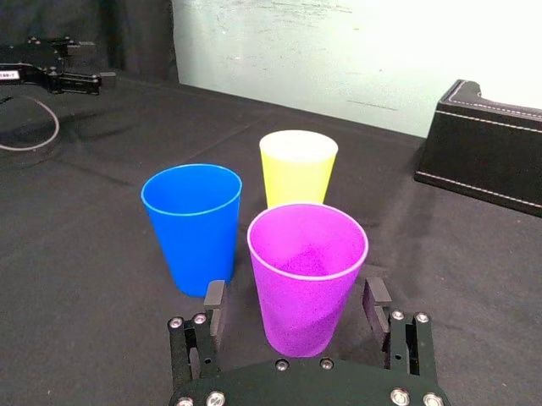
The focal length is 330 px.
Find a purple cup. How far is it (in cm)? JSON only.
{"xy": [309, 249], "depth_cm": 21.7}
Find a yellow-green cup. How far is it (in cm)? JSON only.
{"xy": [306, 175], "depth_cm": 25.1}
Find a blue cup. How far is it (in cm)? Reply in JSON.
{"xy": [190, 200], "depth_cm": 25.3}
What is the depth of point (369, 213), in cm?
33.8
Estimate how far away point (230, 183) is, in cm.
23.6
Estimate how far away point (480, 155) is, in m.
0.343
